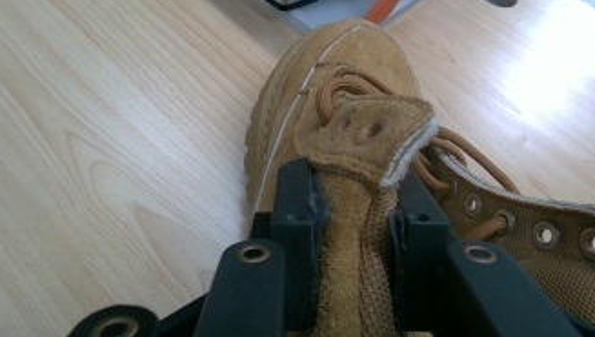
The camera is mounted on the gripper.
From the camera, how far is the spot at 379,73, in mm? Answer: Roughly 213 mm.
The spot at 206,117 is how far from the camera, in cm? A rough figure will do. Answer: Roughly 28 cm.
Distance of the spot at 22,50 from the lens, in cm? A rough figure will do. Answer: Roughly 28 cm.
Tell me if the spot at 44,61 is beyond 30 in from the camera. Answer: No.
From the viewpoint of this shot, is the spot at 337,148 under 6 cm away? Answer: No.
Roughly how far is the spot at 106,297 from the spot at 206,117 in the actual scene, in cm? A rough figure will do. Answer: Roughly 13 cm.
